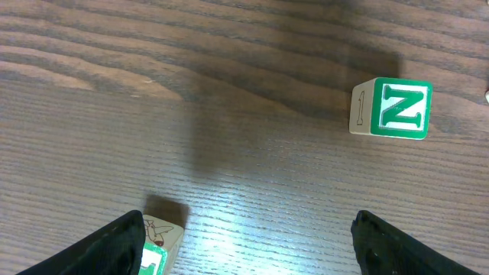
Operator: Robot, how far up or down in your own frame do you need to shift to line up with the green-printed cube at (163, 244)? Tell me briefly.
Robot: That's 0.04 m down, gripper frame.
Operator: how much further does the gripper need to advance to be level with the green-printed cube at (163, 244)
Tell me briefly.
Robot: 0.03 m along the approach axis.
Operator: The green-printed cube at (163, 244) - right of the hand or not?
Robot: no
